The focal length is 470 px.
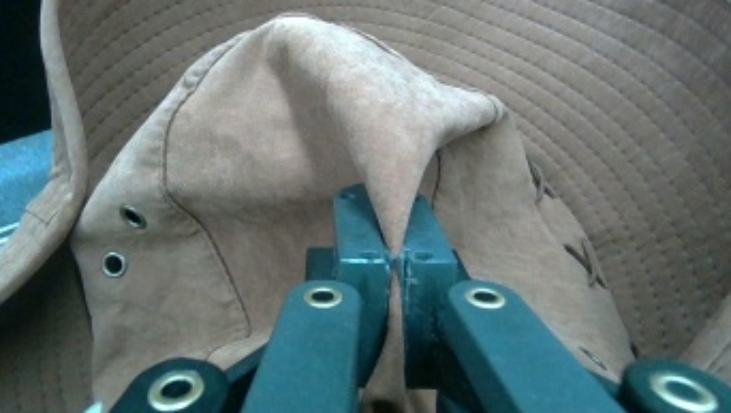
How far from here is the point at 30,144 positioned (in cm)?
146.7

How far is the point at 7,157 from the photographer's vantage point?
1.42 meters

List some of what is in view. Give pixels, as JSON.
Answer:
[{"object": "brown stitched-brim hat", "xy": [332, 129]}]

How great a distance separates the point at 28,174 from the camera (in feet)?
4.55

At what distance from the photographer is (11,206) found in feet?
4.29

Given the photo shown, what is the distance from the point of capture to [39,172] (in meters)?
1.40
